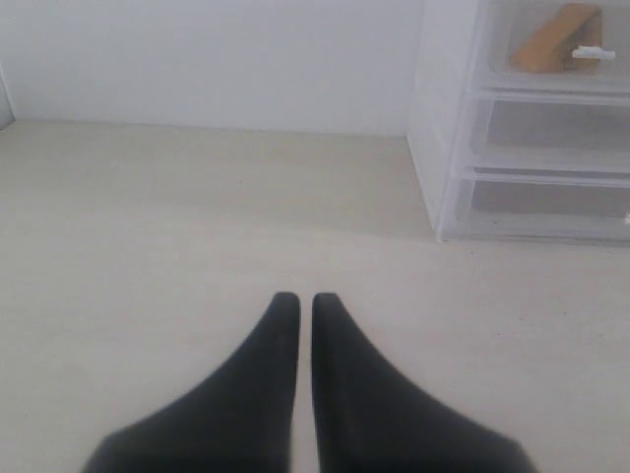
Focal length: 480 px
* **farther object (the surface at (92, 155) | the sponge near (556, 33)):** The surface at (92, 155).
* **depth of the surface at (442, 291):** 40 cm.
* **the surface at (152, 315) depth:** 37 cm.
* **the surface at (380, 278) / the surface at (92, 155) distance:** 40 cm.
